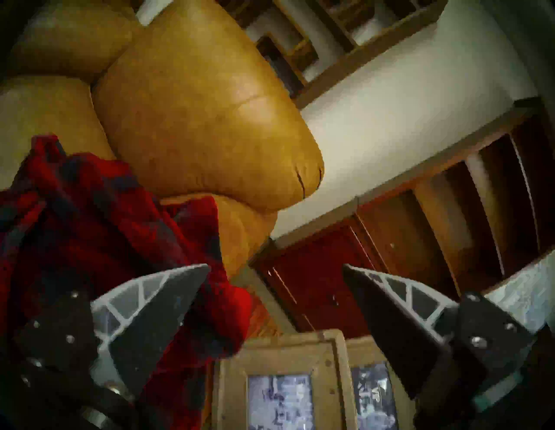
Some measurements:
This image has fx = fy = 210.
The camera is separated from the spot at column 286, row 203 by 63.7 cm.
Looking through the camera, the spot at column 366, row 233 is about 115.1 cm away.
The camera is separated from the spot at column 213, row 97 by 52.3 cm.
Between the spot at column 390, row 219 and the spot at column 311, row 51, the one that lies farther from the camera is the spot at column 390, row 219.
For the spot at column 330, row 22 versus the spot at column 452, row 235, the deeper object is the spot at column 452, row 235.
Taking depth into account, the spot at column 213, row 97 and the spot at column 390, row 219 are 138.4 cm apart.
